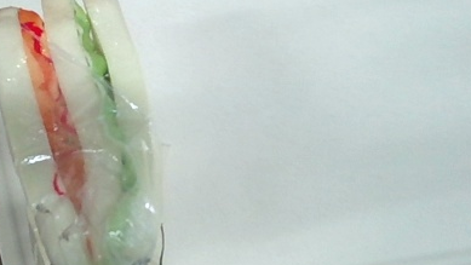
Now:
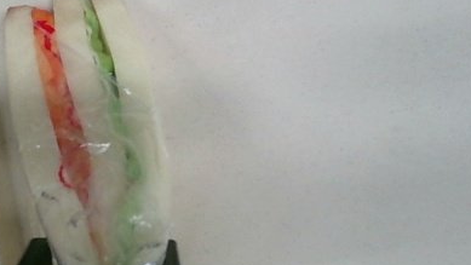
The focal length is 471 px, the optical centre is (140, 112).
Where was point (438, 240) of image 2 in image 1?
[310, 197]
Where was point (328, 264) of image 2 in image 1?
[231, 216]
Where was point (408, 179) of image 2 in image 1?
[284, 154]
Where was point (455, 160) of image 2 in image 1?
[318, 139]
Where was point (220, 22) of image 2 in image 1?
[142, 47]
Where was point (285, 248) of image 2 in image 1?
[198, 205]
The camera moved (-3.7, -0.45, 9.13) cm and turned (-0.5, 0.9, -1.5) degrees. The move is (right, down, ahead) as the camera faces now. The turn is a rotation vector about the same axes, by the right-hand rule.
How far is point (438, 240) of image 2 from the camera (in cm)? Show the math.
Match in image 1: (310, 197)
Lens distortion: small
Corrected for the turn = (310, 197) rotated by (0.5, -0.9, 1.5) degrees = (299, 197)
Disparity in x = 299 - 438 = -139 px
Pixels from centre = 299 - 140 = 159 px
Depth = (focal length × move right - pixels from centre × move ahead) / disparity = (471 × (-3.7) - 159 × 9.13) / (-139) = (-1742.7 - 1451.67) / (-139) = -3194.37 / (-139) = 23.0 cm
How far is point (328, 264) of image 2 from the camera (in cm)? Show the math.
Match in image 1: (231, 216)
Lens distortion: small
Corrected for the turn = (231, 216) rotated by (0.5, -0.9, 1.5) degrees = (221, 214)
Disparity in x = 221 - 328 = -107 px
Pixels from centre = 221 - 140 = 81 px
Depth = (focal length × move right - pixels from centre × move ahead) / disparity = (471 × (-3.7) - 81 × 9.13) / (-107) = (-1742.7 - 739.53) / (-107) = -2482.23 / (-107) = 23.2 cm
